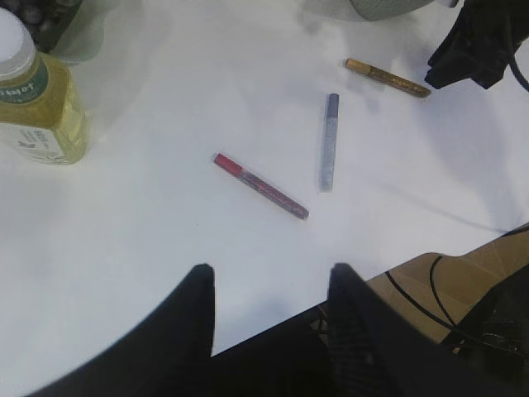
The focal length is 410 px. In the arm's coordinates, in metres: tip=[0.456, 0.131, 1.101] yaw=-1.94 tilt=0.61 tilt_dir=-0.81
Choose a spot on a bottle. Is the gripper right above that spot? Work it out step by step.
Bottle: at (43, 117)
Spot straight below the gripper: (177, 266)
Offset right in the picture ~ -0.114 m
Offset up in the picture ~ 0.112 m
Picture right, in the arm's axes = (cos(yaw), sin(yaw)) = (cos(-1.94), sin(-1.94)) = (-0.361, -0.933)
Picture up, in the arm's axes = (-sin(yaw), cos(yaw)) = (0.933, -0.361)
Move = offset right * picture right + offset up * picture up = -0.114 * (-0.361, -0.933) + 0.112 * (0.933, -0.361) = (0.146, 0.066) m
New position = tip + move = (0.456, 0.131) + (0.146, 0.066) = (0.602, 0.197) m
Distance to move = sqrt(0.146**2 + 0.066**2) = 0.160 m
Lined up (within 0.02 m)? 0.160 >= 0.02, so no
